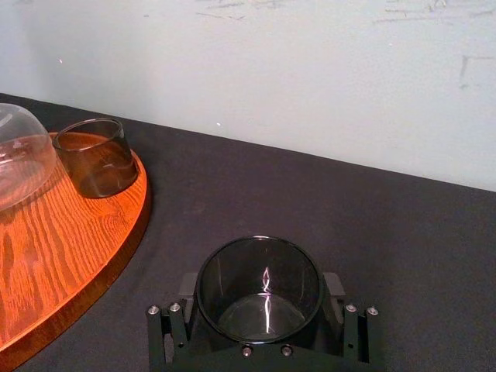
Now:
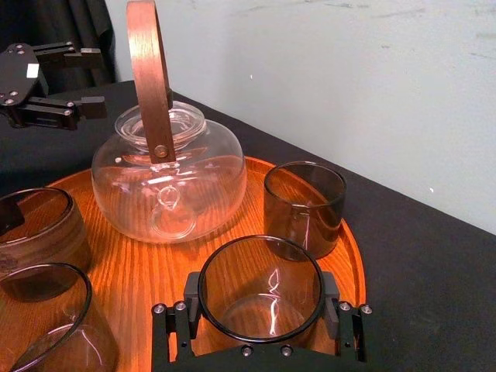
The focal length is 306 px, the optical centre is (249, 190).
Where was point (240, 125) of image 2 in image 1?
[65, 109]
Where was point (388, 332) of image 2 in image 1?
[167, 222]
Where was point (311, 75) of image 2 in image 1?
[106, 50]
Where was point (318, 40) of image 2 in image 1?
[99, 17]
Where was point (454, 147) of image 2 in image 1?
[216, 86]
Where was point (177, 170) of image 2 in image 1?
out of view
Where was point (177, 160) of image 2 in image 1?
out of view
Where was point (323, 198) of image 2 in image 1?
[116, 145]
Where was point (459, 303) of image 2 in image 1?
[221, 191]
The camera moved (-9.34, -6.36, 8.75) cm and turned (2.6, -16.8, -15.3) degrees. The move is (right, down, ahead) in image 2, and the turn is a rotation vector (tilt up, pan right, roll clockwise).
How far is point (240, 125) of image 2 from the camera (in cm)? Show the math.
Same point in image 1: (65, 109)
Lens distortion: small
Without the rotation = (65, 109) rotated by (-2.6, 16.8, 15.3) degrees = (194, 102)
Shift in x = 194 - 240 = -46 px
Pixels from centre = 194 - 249 = -55 px
Depth = (focal length · move right - pixels from centre · move ahead) / shift = (306 · (-9.34) - (-55) · 8.75) / (-46) = (-2858.04 - (-481.25)) / (-46) = -2376.79 / (-46) = 51.7 cm
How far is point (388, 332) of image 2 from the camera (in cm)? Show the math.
Same point in image 1: (167, 222)
Lens distortion: small
Without the rotation = (167, 222) rotated by (-2.6, 16.8, 15.3) degrees = (250, 224)
Shift in x = 250 - 388 = -138 px
Pixels from centre = 250 - 249 = 1 px
Depth = (focal length · move right - pixels from centre · move ahead) / shift = (306 · (-9.34) - 1 · 8.75) / (-138) = (-2858.04 - 8.75) / (-138) = -2866.79 / (-138) = 20.8 cm
